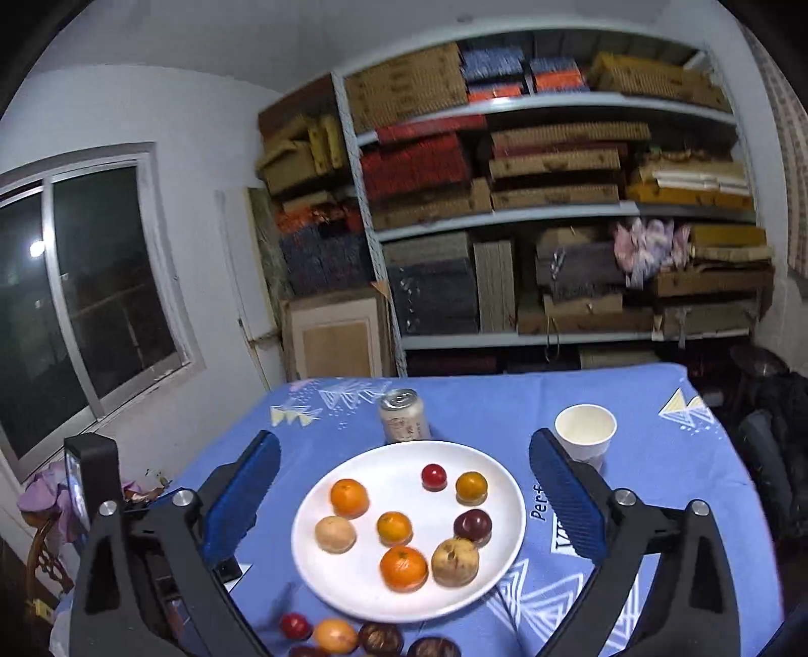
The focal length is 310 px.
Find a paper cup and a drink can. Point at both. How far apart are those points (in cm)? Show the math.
Paper cup: pixel (586, 430), depth ~ 30.5 cm
Drink can: pixel (404, 417), depth ~ 41.4 cm
Difference in the image plane ~ 20.9 cm
Depth difference = 41.4 - 30.5 = 10.9 cm
Straight-line distance = sqrt(difference in the image plane**2 + depth difference**2) = sqrt(20.9**2 + 10.9**2) = 23.6 cm
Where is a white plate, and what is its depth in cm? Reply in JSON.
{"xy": [354, 581], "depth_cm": 24.8}
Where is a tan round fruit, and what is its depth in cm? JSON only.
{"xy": [335, 533], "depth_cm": 28.7}
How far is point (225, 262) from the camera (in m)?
1.344
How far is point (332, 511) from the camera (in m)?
0.345
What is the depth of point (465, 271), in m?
1.291
